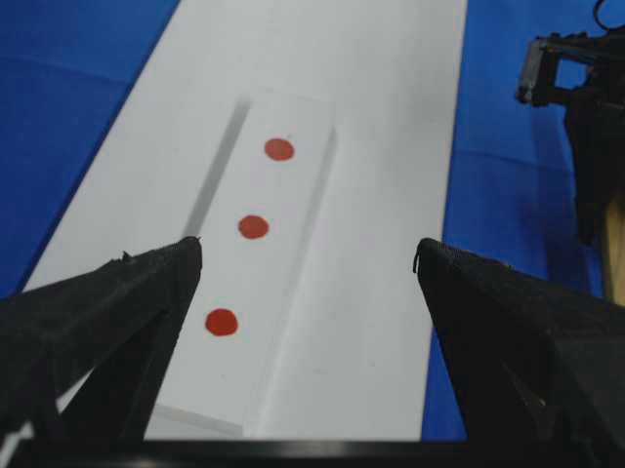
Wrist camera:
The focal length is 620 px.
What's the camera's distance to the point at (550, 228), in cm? 40.4 centimetres
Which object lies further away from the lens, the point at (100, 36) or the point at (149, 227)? the point at (100, 36)
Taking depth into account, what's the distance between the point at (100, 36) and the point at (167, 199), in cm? 16.4 centimetres
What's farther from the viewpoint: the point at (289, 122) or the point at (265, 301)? the point at (289, 122)
